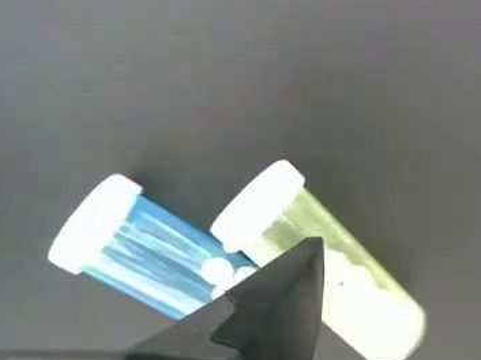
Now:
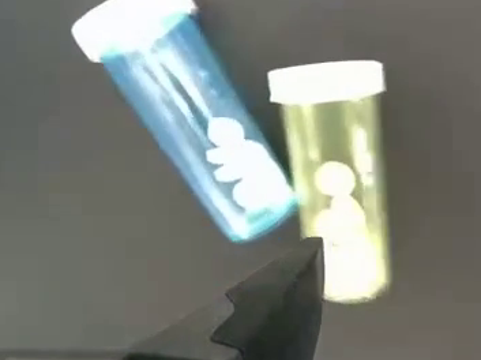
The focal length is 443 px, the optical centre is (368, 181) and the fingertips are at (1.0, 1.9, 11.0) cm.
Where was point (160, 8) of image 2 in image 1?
[114, 202]
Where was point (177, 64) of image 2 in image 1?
[146, 236]
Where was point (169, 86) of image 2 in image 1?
[147, 257]
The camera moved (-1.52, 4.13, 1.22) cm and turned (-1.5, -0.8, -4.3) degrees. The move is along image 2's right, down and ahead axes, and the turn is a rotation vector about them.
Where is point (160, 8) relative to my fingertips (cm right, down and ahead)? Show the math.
Match in image 1: (114, 202)
Lens distortion: small
Without the rotation = (114, 202) rotated by (1.5, 0.8, 4.3) degrees = (122, 172)
Parallax in y = 172 − 8 = 164 px
Pixels from centre = 172 − 181 = -9 px
Depth = (focal length × move down − pixels from centre × move ahead) / parallax = (443 × 4.13 − (-9) × 1.22) / 164 = (1829.59 − (-10.98)) / 164 = 1840.57 / 164 = 11.2 cm
Right of the camera = (x − centre x) × depth / focal length = (160 − 368) × 11.2 / 443 = -5.3 cm
Down from the camera = (y − centre y) × depth / focal length = (8 − 181) × 11.2 / 443 = -4.4 cm
From the fingertips = (right, down, depth) − fingertips = (-5.3, -4.4, 11.2) − (1.0, 1.9, 11.0) = (-6.3, -6.3, 0.2) cm
Would closing now pinch that exact spot? no
